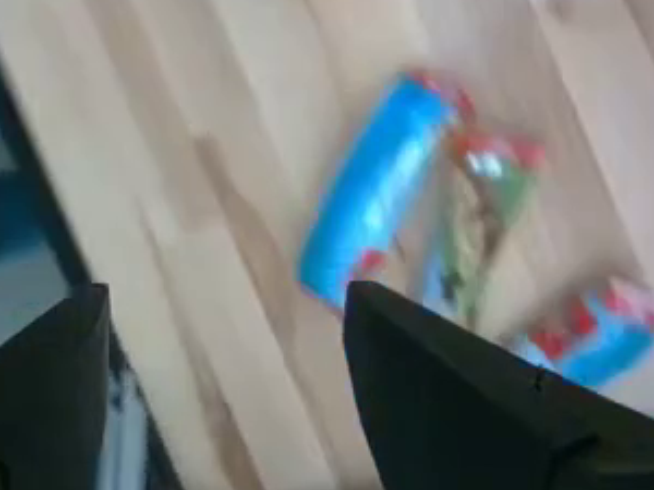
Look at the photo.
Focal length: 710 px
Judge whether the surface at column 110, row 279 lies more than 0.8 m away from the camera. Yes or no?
no
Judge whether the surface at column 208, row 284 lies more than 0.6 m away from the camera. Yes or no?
no
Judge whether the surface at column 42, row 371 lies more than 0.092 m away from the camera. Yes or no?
no
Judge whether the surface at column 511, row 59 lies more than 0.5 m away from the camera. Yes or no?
no
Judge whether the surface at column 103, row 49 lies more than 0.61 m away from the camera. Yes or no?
no
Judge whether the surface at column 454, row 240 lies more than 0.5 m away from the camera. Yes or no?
no
